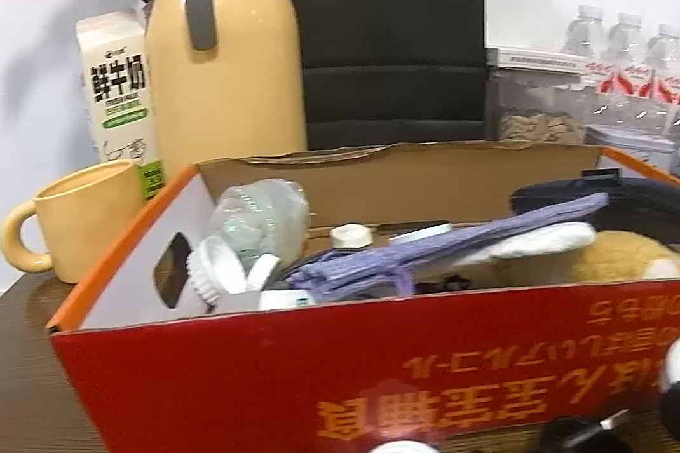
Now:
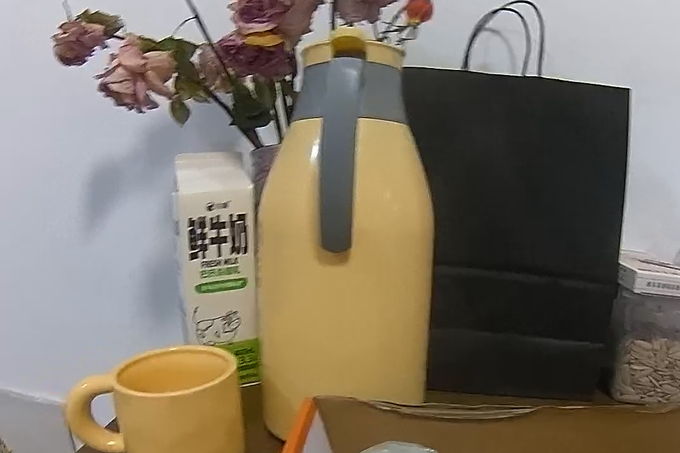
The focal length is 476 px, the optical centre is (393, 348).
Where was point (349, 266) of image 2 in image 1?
[218, 60]
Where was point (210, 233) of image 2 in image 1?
[110, 76]
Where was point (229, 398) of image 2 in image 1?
[130, 187]
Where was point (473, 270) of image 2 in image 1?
[348, 68]
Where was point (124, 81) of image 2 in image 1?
out of view
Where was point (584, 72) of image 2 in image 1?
out of view
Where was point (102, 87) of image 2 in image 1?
out of view
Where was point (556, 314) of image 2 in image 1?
[431, 97]
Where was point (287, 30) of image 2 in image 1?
out of view
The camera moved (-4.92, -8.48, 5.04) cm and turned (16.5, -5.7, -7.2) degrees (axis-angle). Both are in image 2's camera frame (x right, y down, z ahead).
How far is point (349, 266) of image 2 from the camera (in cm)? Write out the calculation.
Same point in image 1: (218, 60)
Lens distortion: too large to triangulate
Estimated depth ≈ 31.2 cm
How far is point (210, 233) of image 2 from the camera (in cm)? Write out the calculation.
Same point in image 1: (110, 76)
Lens distortion: too large to triangulate
Estimated depth ≈ 40.2 cm
